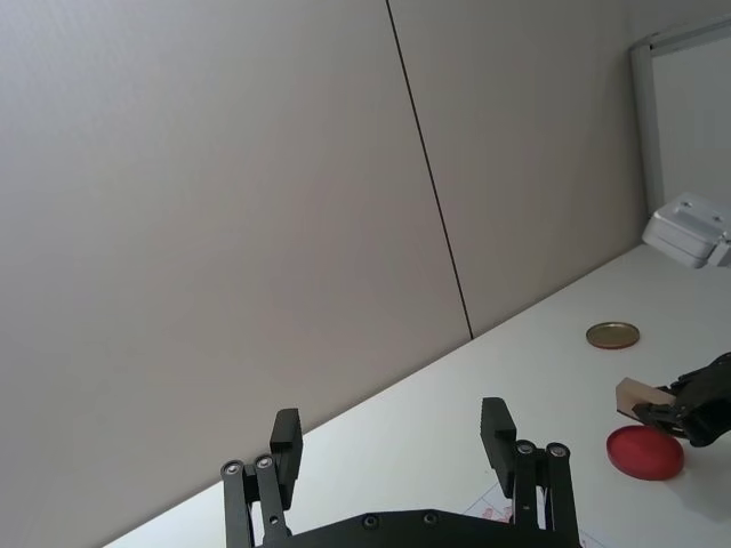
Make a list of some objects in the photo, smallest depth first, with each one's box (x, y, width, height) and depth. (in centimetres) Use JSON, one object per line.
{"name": "white printed paper", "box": [465, 483, 143, 65], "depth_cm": 40.1}
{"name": "red round object", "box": [607, 426, 77, 55], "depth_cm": 40.5}
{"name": "gold metal lid", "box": [586, 322, 54, 27], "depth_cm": 60.4}

